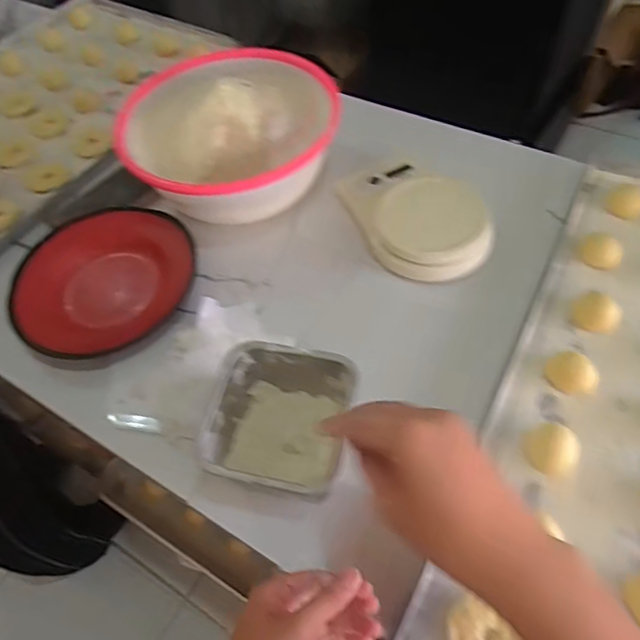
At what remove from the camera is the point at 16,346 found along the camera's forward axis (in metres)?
0.542

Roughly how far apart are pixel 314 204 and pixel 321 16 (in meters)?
1.210

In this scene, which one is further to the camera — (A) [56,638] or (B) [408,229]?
(A) [56,638]

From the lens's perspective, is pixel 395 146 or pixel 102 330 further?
pixel 395 146

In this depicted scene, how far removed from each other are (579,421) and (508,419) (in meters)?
0.064

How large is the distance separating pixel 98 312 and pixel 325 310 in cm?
25.4

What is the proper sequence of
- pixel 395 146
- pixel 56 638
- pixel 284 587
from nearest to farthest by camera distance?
pixel 284 587 → pixel 395 146 → pixel 56 638

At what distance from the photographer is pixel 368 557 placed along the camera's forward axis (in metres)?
0.462

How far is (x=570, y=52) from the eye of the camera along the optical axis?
53.24 inches

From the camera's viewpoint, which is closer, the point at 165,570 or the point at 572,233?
the point at 572,233

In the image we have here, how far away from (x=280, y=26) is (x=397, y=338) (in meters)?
1.509

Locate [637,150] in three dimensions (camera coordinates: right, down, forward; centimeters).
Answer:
(115.2, -61.4, 188.1)

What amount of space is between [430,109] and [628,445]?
4.134 feet

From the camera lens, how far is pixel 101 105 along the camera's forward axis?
0.837m

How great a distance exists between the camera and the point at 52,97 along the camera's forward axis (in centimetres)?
82.4

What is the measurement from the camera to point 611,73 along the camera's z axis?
1.810 meters

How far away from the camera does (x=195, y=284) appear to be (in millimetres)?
581

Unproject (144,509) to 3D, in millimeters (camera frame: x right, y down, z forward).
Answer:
(-291, 313, 856)

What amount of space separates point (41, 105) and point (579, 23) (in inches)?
49.62

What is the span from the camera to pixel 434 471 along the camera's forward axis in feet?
0.828

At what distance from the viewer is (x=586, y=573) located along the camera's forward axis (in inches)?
9.02

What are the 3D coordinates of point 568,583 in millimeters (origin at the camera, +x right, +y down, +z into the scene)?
(109, 116, 229)

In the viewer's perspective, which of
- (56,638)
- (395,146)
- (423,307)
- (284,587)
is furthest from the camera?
(56,638)
